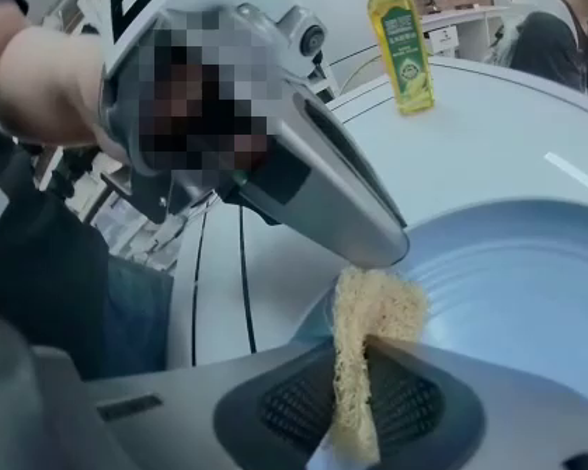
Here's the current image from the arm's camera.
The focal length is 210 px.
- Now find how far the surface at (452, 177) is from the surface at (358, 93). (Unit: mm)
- The straight-line distance between the surface at (358, 93) and the surface at (452, 177) is 302 mm.
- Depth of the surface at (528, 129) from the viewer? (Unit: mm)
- The z-distance from the camera to the surface at (528, 129) is 113 mm.
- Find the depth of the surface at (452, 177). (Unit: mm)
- Relative to the camera, the surface at (452, 177) sits at a depth of 142 mm.
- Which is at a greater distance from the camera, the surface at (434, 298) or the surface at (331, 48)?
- Of the surface at (434, 298) and the surface at (331, 48), the one farther from the camera is the surface at (331, 48).
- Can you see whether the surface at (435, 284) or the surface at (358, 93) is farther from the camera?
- Of the surface at (435, 284) and the surface at (358, 93), the one sitting further away is the surface at (358, 93).
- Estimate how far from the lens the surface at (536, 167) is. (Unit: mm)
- The range from the camera to the surface at (536, 167) is 95 mm.
